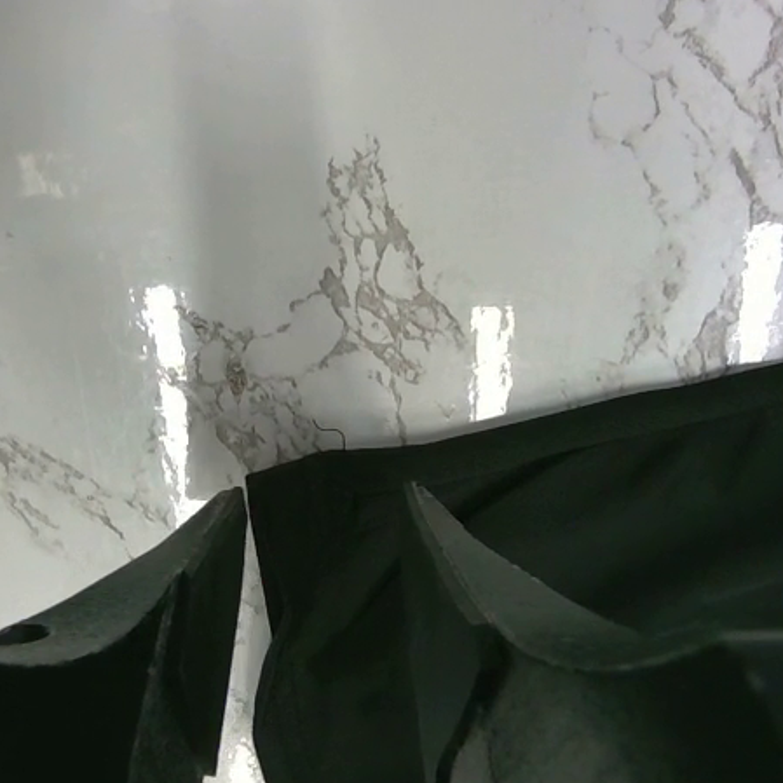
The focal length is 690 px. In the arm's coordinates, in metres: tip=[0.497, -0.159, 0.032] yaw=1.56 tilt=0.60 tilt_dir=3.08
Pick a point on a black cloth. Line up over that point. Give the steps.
Black cloth: pixel (707, 504)
Spot straight below the gripper: (318, 480)
Error right in the picture: about 0.097 m
Error up in the picture: about -0.008 m
Picture right, in the arm's axes = (cos(yaw), sin(yaw)) = (cos(1.56), sin(1.56)) = (0.011, 1.000)
Picture up, in the arm's axes = (-sin(yaw), cos(yaw)) = (-1.000, 0.011)
Move = error right * picture right + error up * picture up = 0.097 * (0.011, 1.000) + (-0.008) * (-1.000, 0.011) = (0.009, 0.097) m
New position = tip + move = (0.497, -0.159) + (0.009, 0.097) = (0.506, -0.062) m
Length of the move = sqrt(0.009^2 + 0.097^2) = 0.097 m
Lined up already (within 0.02 m)? 0.097 >= 0.02, so no
